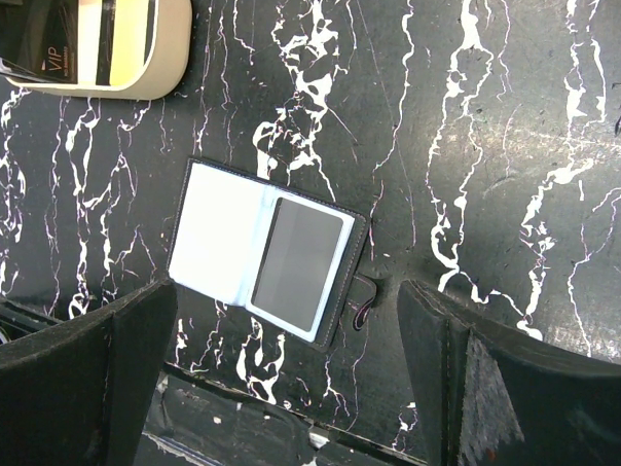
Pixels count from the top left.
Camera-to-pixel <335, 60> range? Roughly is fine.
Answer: 28 cm
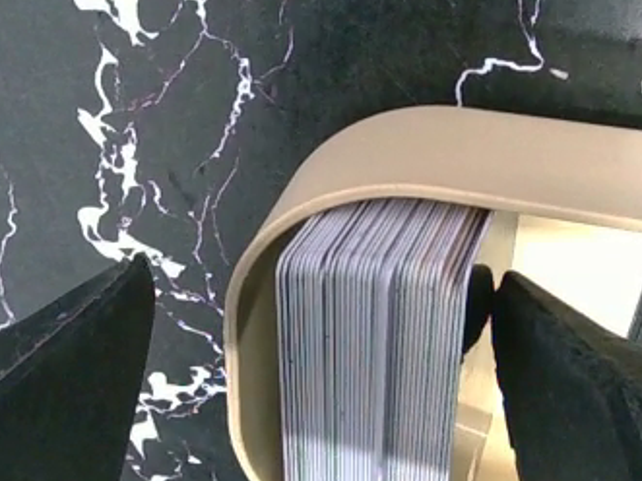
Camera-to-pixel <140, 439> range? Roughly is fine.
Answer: 25 cm
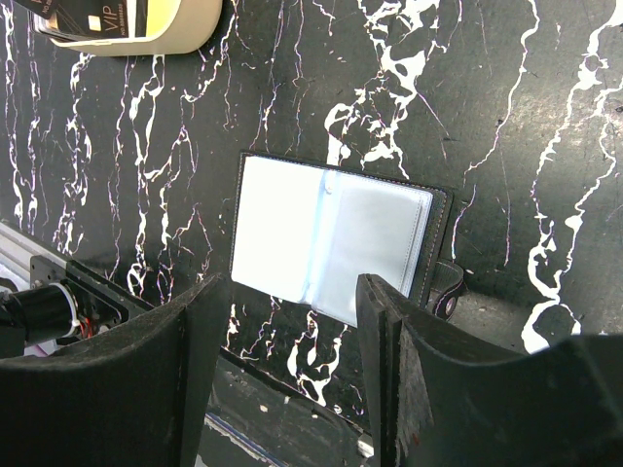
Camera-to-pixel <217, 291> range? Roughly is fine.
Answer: 13 cm
